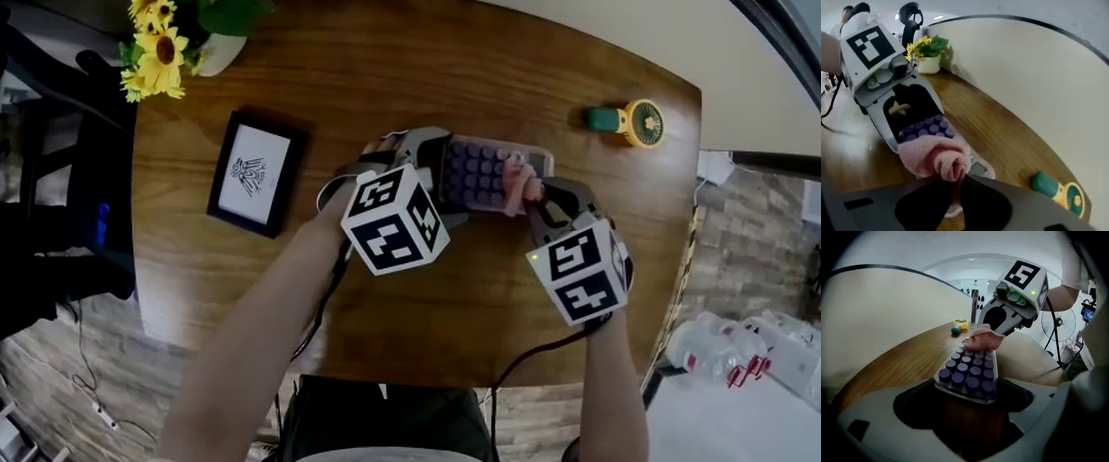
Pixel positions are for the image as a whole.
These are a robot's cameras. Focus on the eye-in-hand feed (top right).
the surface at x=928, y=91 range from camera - 17.2 cm
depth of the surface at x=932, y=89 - 18.0 cm
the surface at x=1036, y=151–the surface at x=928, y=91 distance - 28.3 cm
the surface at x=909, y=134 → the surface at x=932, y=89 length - 9.9 cm
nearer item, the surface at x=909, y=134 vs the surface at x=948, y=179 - the surface at x=948, y=179
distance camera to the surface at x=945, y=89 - 32.2 cm
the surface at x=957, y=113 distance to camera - 23.1 cm
